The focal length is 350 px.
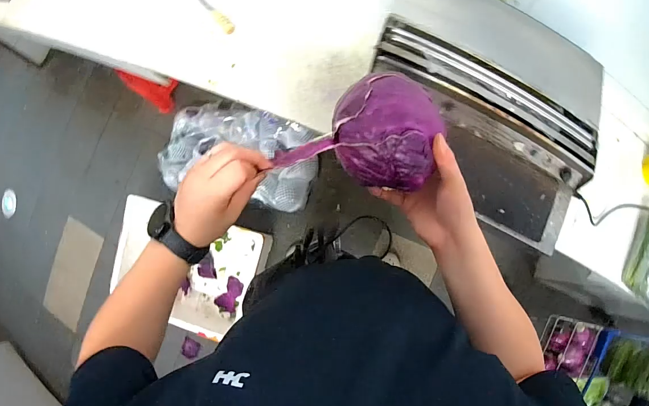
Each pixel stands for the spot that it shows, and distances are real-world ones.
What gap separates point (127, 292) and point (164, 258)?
6.4 centimetres

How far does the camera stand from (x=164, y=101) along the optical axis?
1561 millimetres

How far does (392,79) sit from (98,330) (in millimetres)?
437

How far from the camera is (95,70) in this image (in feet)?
5.501

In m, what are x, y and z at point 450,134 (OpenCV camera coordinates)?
(0.237, -0.125, 0.612)

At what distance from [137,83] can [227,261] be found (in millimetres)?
1069

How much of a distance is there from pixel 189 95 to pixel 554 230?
5.452 feet

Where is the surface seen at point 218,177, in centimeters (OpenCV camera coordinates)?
(-10.3, -2.4, 32.7)

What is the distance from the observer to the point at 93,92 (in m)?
1.661

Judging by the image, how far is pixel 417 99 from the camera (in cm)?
33.2

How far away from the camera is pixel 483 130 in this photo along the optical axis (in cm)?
60.3

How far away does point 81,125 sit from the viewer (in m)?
1.625

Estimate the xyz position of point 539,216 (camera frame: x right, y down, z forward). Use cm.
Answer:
(42.8, 3.0, 59.3)

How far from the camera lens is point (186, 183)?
0.346 m

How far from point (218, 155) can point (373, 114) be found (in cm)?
16.0

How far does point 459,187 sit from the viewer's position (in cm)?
35.4

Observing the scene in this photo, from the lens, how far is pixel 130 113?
1.636 metres

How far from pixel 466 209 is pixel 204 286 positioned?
132.0 centimetres
